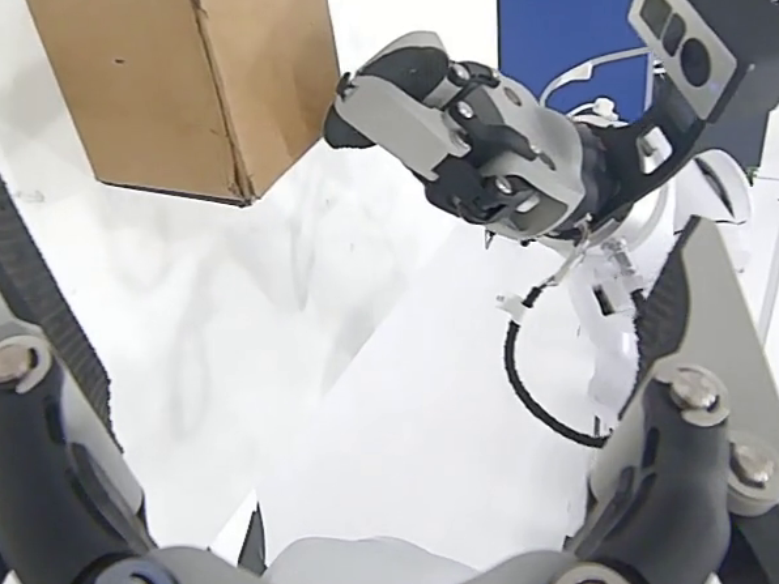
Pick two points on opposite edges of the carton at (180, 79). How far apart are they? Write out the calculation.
Actual size: about 10.9 cm
Edge pixels: (64, 99), (336, 53)
Size in pixels = sqrt((336 - 64)^2 + (99 - 53)^2) = 276 px
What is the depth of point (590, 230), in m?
0.311
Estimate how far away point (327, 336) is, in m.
0.462
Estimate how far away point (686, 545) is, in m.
0.063
